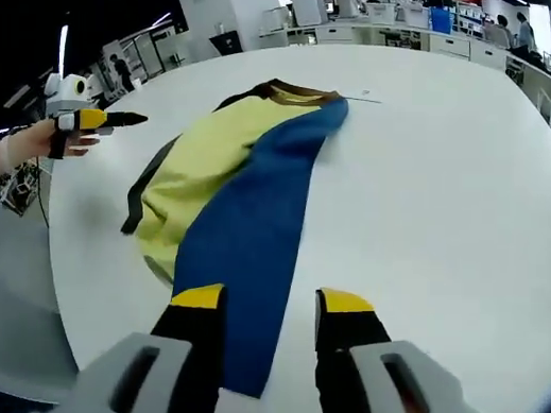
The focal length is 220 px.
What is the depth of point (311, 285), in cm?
14.8
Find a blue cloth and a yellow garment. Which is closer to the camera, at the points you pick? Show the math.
Blue cloth: at (241, 243), depth ≈ 17.5 cm
Yellow garment: at (206, 156), depth ≈ 26.4 cm
Comparison: 17.5 < 26.4
Answer: blue cloth
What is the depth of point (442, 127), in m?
0.244
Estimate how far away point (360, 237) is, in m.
0.167
